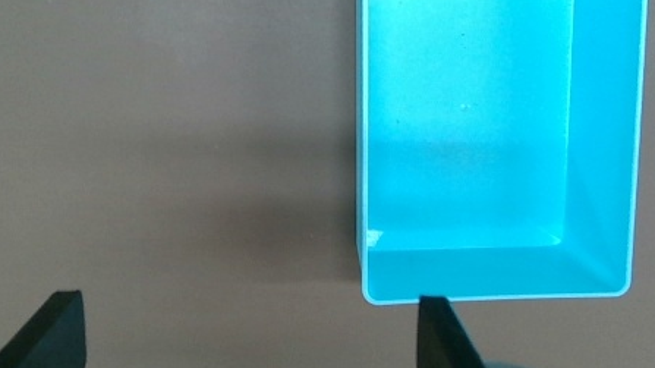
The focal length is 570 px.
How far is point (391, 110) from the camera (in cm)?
57.8
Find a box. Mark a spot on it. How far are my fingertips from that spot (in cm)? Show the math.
Where the fingertips would meet: at (256, 310), depth ≈ 16.4 cm
Box: at (605, 116), depth ≈ 52.4 cm
Forward = object depth - fingertip depth = 52.4 - 16.4 = 36.0 cm
Right of the fingertips ≈ 30.1 cm
Down from the fingertips ≈ -4.8 cm
Distance = sqrt(forward^2 + right^2 + down^2) = sqrt(36.0^2 + 30.1^2 + (-4.8)^2) = 47.2 cm
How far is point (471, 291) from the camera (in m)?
0.51
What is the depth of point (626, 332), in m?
0.61
